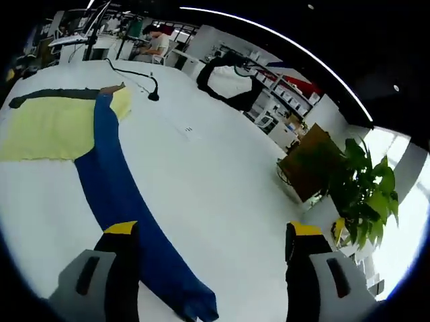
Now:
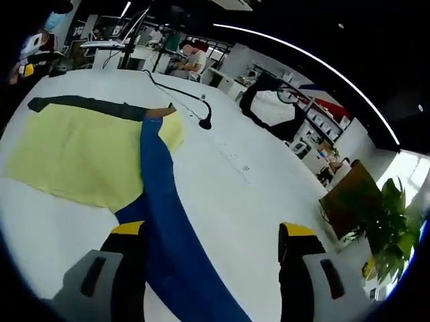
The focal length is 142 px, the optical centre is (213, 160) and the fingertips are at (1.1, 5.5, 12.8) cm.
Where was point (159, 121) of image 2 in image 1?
[109, 96]
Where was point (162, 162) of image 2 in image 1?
[110, 124]
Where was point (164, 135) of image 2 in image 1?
[114, 107]
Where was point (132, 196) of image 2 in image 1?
[87, 149]
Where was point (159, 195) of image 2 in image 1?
[106, 149]
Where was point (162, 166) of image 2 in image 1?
[110, 127]
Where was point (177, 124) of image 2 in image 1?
[126, 97]
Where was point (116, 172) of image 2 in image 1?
[76, 135]
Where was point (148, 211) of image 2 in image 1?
[97, 159]
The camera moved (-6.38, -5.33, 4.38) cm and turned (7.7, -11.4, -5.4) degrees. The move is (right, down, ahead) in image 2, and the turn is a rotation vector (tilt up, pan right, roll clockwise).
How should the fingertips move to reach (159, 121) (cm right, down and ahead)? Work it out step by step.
Match in image 1: (109, 96)
Lens distortion: too large to triangulate
Estimated depth: about 24.0 cm
Right of the camera: about -9.9 cm
Down from the camera: about -7.2 cm
From the fingertips = (right, down, depth) - fingertips = (-9.9, -7.2, 24.0) - (1.1, 5.5, 12.8) = (-11.0, -12.7, 11.2) cm
Would closing now pinch that exact spot? no
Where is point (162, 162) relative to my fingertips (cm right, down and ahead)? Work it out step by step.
Match in image 1: (110, 124)
Lens distortion: too large to triangulate
Estimated depth: about 20.7 cm
Right of the camera: about -7.8 cm
Down from the camera: about 0.2 cm
From the fingertips = (right, down, depth) - fingertips = (-7.8, 0.2, 20.7) - (1.1, 5.5, 12.8) = (-8.9, -5.3, 7.9) cm
Would closing now pinch that exact spot? no
